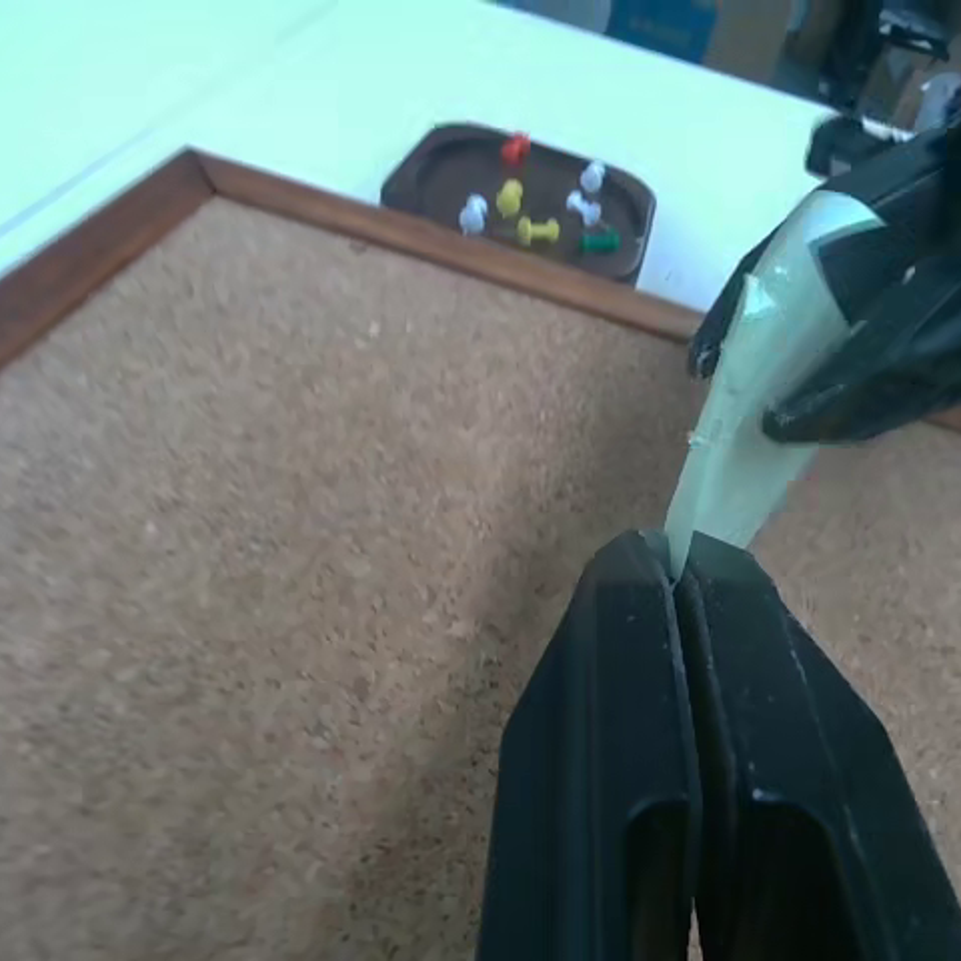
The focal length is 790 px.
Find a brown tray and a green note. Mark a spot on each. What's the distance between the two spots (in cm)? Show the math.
Brown tray: at (409, 193), depth ~ 25.4 cm
Green note: at (749, 391), depth ~ 10.9 cm
Offset across the image ~ 11.5 cm
Depth offset = 25.4 - 10.9 = 14.5 cm
Straight-line distance = sqrt(offset across the image**2 + depth offset**2) = sqrt(11.5**2 + 14.5**2) = 18.5 cm
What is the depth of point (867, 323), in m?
0.11
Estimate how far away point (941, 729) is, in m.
0.16
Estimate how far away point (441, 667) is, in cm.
14.0
